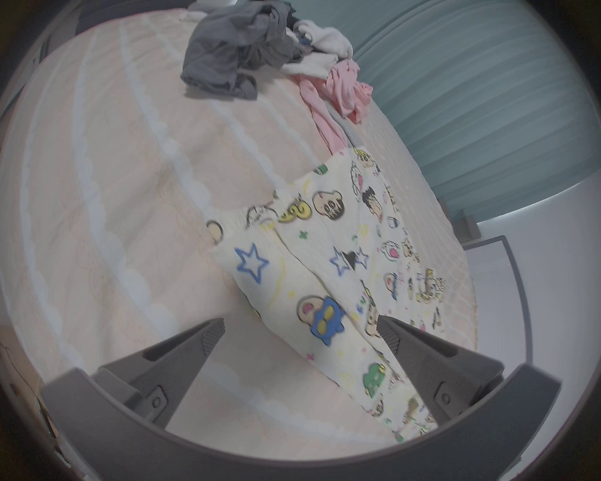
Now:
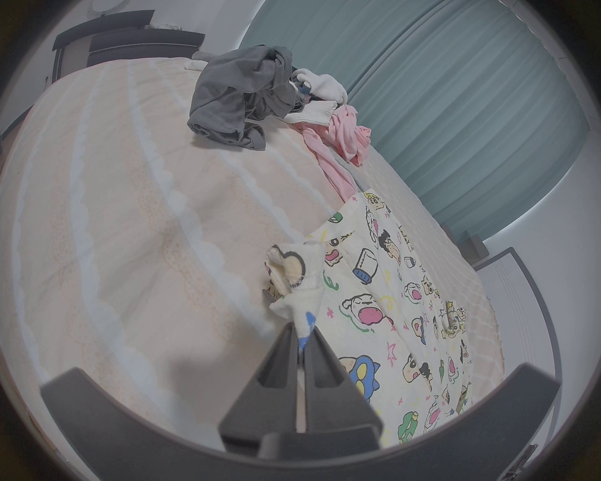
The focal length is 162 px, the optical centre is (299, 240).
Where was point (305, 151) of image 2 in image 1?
[299, 102]
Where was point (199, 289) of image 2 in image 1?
[188, 220]
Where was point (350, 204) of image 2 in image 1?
[337, 158]
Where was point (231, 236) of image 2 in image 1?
[218, 177]
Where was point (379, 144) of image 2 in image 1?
[384, 108]
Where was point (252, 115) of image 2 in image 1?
[247, 64]
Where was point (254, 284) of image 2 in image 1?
[235, 218]
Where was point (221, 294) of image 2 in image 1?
[206, 225]
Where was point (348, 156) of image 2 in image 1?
[345, 111]
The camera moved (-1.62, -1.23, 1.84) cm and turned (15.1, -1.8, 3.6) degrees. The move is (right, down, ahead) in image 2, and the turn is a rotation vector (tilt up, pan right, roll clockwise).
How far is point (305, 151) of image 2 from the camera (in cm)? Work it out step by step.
Match in image 1: (299, 102)
Lens distortion: too large to triangulate
Estimated depth ~ 28.1 cm
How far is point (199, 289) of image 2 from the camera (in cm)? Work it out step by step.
Match in image 1: (188, 220)
Lens distortion: too large to triangulate
Estimated depth ~ 9.0 cm
